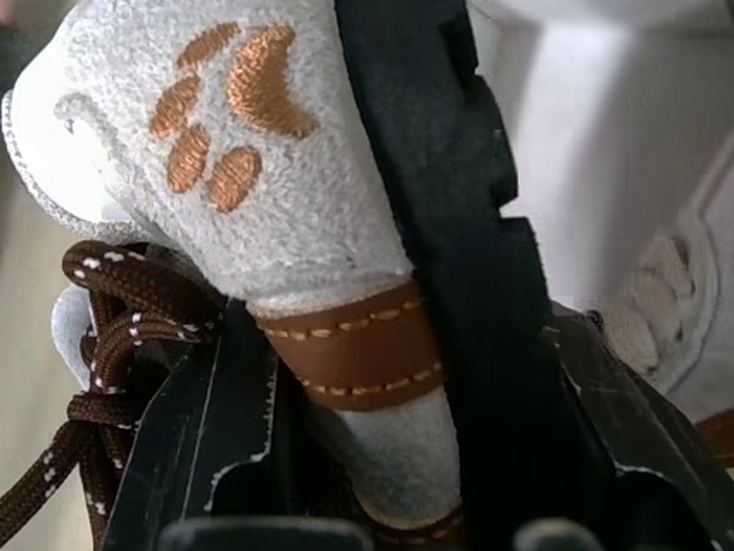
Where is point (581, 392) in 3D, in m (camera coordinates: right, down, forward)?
(0.022, 0.012, 0.069)

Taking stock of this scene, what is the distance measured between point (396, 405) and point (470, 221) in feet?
0.060

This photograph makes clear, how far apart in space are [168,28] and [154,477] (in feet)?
0.135

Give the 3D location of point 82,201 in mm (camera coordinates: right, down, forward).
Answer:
(-33, -9, 77)

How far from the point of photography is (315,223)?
0.059 m

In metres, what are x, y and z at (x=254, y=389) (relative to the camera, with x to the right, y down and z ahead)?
(-0.011, 0.011, 0.065)

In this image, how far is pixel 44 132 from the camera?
7.3 cm

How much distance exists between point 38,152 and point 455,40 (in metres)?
0.048

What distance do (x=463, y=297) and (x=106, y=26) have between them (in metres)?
0.043

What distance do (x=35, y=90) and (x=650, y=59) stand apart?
0.546 feet

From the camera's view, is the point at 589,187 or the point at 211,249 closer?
the point at 211,249

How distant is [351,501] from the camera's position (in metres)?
0.066

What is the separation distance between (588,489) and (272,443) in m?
0.030

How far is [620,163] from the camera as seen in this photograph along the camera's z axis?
0.619 feet

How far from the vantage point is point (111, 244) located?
0.084 m

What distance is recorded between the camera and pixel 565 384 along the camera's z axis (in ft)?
0.228

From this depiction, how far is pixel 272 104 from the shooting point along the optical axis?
6.0 centimetres

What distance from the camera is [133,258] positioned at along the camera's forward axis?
8.2cm

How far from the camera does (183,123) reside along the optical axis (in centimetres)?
6.1

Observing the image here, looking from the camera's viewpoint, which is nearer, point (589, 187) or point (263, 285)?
point (263, 285)
